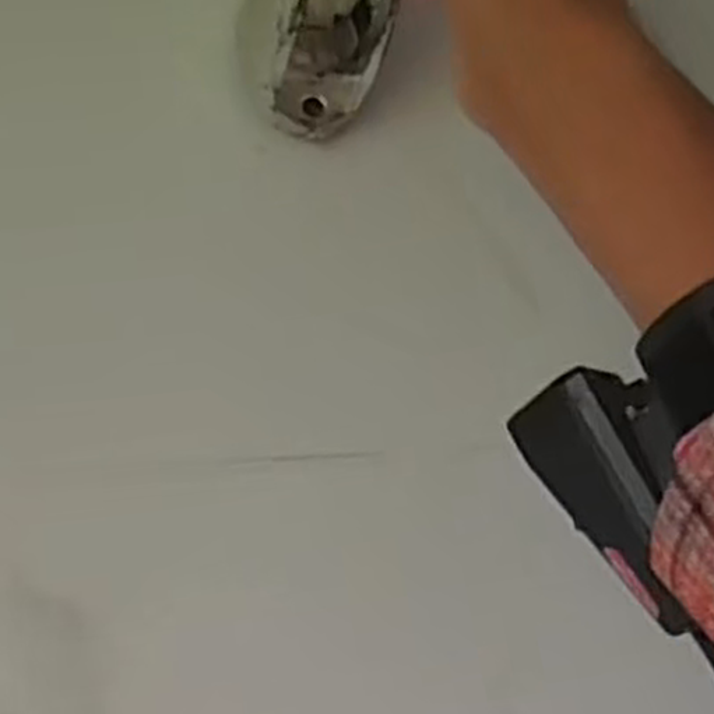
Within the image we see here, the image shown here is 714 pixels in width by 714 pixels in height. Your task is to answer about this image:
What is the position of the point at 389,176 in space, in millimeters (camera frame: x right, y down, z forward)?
(12, -66, 404)

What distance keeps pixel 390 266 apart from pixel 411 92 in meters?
0.064

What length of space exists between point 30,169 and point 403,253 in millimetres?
138

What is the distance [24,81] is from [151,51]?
4.8cm

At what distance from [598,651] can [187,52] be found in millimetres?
256

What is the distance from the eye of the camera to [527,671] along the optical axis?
380 millimetres

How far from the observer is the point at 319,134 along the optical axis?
0.399 metres

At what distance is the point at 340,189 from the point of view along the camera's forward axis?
0.401 m

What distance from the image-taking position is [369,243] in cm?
40.1

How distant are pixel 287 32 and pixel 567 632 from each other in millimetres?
224

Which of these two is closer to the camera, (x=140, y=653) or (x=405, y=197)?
(x=140, y=653)

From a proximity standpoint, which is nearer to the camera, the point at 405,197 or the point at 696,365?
the point at 696,365

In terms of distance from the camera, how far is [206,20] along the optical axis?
1.316 ft

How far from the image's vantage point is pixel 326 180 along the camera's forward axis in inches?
15.73

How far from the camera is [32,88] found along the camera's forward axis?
0.393 meters

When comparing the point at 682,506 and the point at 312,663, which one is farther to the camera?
the point at 312,663

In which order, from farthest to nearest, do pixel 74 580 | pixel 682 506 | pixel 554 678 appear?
1. pixel 554 678
2. pixel 74 580
3. pixel 682 506

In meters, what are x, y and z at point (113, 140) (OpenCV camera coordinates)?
(-0.088, -0.079, 0.394)

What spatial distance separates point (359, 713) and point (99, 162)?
21.1cm

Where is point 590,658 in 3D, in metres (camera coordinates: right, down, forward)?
(0.078, 0.102, 0.380)

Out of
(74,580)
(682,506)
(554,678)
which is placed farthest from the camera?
(554,678)

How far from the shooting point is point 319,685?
1.201 ft

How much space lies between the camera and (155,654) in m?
0.347
